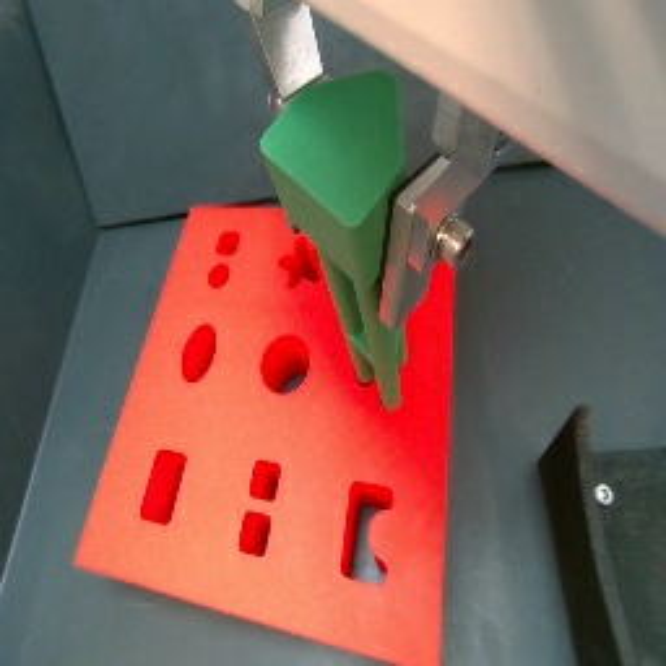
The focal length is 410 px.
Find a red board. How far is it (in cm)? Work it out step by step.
Pixel: (230, 485)
Endpoints: (135, 375), (446, 471)
Size in pixels = sqrt((446 - 135)^2 + (471 - 375)^2) = 325 px
Real size: about 22.8 cm
Depth = focal length * real size / size in pixels = 410 * 22.8 / 325 = 28.8 cm
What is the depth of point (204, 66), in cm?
38.9
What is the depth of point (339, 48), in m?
0.37
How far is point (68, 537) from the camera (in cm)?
32.1
